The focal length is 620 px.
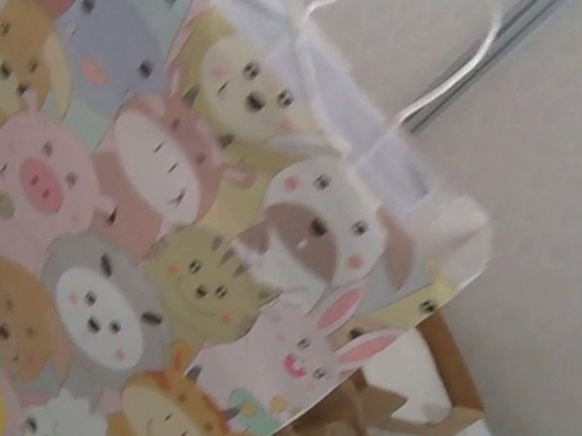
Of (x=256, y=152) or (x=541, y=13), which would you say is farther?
(x=541, y=13)

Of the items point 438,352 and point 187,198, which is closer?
point 187,198

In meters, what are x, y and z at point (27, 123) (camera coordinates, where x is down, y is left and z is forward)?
(-0.041, 0.114, 0.265)

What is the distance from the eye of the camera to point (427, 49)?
2.933ft

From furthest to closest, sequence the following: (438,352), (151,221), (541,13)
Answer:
(541,13), (438,352), (151,221)

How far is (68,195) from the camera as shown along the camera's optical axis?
0.27 meters

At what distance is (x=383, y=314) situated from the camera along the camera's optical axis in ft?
0.72

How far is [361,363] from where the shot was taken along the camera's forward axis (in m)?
0.23

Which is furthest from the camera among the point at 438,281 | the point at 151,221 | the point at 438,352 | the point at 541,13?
the point at 541,13

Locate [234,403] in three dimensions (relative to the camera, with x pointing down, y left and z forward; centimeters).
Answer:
(7.7, 2.3, 25.6)

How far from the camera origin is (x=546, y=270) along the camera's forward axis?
2.715ft

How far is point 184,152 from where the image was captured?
0.24 meters

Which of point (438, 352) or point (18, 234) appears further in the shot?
point (438, 352)

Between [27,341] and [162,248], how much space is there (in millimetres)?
95

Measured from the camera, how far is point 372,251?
0.708 feet

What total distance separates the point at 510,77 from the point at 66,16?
0.80 meters

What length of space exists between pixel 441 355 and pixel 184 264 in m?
0.55

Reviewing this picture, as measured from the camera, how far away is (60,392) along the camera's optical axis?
0.29 metres

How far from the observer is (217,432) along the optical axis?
263 mm

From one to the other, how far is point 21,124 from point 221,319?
12.2cm

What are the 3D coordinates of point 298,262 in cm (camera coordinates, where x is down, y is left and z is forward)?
(1.7, -0.3, 23.1)

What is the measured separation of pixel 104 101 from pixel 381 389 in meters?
0.39

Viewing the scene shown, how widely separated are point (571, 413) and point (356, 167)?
70.1 cm
